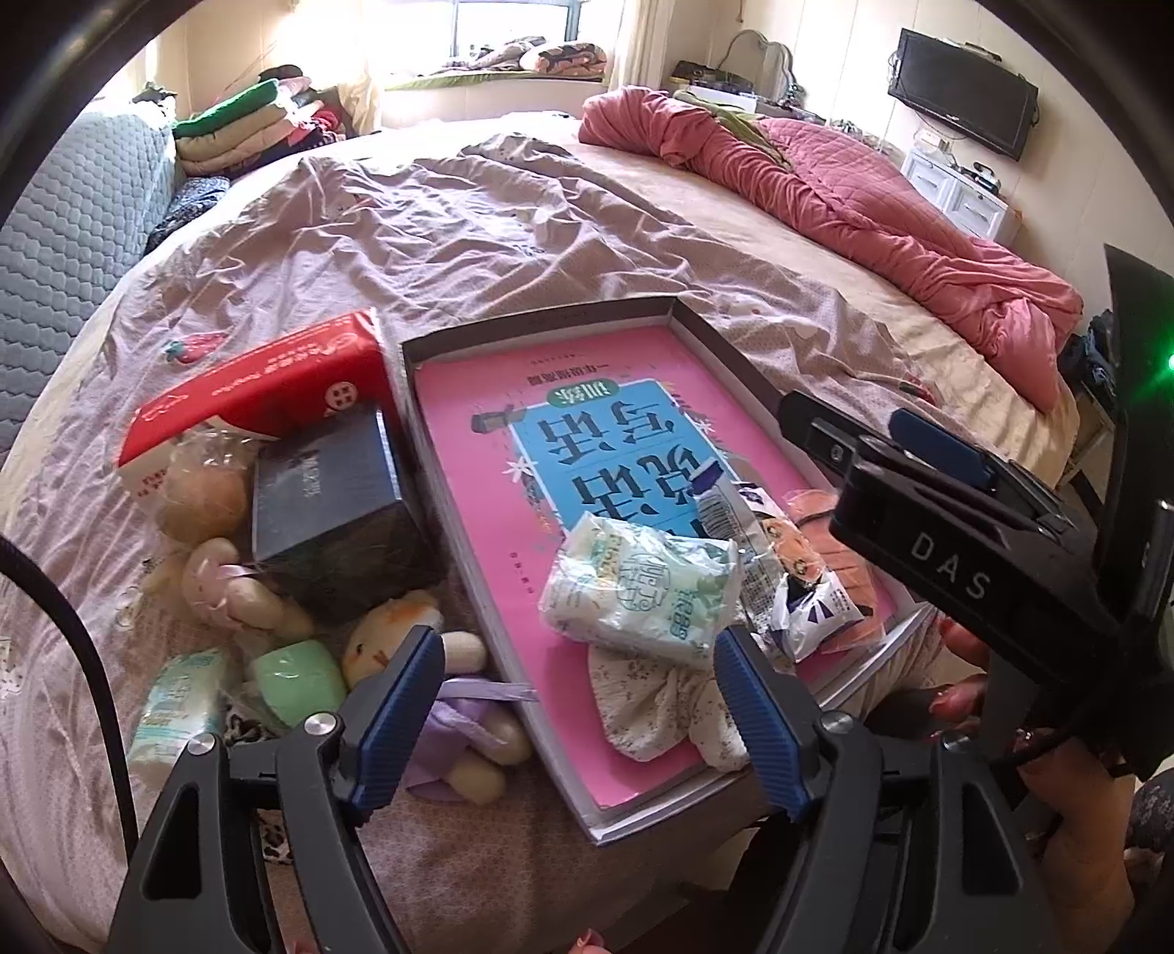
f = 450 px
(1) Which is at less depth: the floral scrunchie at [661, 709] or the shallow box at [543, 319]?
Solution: floral scrunchie
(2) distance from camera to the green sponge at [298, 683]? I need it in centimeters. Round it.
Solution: 15
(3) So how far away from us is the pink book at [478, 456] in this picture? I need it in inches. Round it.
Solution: 10
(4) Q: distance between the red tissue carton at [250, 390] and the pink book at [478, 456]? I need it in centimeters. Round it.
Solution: 14
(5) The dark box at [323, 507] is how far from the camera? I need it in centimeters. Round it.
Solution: 17
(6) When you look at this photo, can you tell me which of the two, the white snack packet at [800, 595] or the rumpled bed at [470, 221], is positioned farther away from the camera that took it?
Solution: rumpled bed
